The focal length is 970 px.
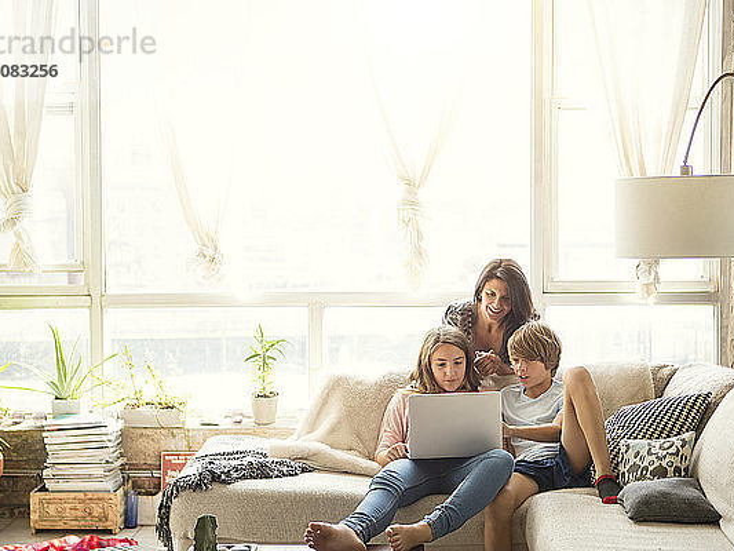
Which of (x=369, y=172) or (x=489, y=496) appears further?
(x=369, y=172)

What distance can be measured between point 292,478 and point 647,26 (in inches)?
111

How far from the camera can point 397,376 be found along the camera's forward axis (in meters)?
4.27

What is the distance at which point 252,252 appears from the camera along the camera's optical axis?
4908 mm

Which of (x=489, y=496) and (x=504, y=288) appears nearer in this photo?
(x=489, y=496)

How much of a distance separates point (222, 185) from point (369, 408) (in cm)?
141

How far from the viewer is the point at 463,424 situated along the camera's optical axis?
3.60 meters

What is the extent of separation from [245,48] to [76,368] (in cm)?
179

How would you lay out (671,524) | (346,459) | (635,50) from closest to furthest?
(671,524)
(346,459)
(635,50)

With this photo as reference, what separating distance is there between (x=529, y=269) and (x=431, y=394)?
1543 mm

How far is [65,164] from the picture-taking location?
4.91m

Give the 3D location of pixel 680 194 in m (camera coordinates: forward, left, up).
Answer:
(3.34, -1.09, 0.28)

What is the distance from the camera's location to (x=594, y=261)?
16.1ft

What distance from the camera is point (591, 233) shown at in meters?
4.90

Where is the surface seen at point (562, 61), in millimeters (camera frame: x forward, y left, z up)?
(4857, -984, 1077)

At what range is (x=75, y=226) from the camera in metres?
4.91

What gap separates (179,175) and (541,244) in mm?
1849

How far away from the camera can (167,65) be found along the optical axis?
190 inches

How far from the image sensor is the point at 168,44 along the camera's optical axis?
15.8ft

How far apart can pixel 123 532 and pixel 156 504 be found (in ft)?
0.74

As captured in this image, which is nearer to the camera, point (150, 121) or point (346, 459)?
point (346, 459)

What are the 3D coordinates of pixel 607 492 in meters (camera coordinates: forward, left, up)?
(3.46, -0.86, -0.78)

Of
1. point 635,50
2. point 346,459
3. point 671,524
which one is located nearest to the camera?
point 671,524
